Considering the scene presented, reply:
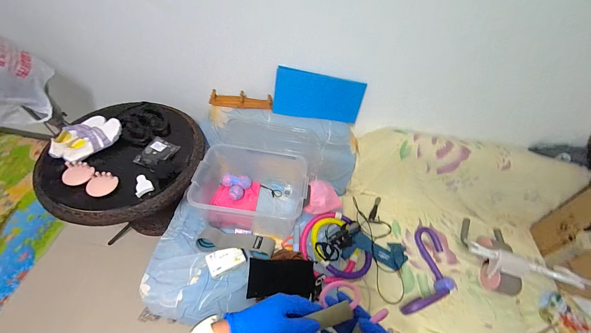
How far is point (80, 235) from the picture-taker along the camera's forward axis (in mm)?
1391

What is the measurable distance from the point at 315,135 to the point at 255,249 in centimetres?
56.3

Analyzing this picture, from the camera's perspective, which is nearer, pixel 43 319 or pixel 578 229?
pixel 578 229

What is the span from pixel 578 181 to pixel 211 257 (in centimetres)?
157.3

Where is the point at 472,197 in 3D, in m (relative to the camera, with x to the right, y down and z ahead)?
(0.862, 0.151, 1.238)

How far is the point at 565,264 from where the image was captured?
1066mm

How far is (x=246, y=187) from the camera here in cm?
124.6

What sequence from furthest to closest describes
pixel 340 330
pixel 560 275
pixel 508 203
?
pixel 508 203
pixel 560 275
pixel 340 330

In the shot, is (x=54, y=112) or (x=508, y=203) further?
(x=508, y=203)

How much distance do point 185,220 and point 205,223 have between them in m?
0.094

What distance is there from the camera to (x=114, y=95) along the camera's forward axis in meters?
1.602

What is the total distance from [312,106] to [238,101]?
0.339m

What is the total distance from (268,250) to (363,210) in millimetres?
500

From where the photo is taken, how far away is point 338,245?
1123 mm

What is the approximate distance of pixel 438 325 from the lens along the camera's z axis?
954mm

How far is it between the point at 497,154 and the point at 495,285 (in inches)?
21.30

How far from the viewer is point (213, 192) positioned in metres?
1.235

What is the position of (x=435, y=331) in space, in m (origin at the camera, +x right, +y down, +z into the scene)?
(0.519, 0.612, 0.940)

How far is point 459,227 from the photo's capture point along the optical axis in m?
1.232

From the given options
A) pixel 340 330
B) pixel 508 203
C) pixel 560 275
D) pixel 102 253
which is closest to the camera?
pixel 340 330

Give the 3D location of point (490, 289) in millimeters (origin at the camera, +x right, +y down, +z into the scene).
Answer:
(811, 513, 1056)

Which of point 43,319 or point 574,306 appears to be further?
point 43,319

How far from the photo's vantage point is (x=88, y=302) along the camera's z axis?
1.334 m
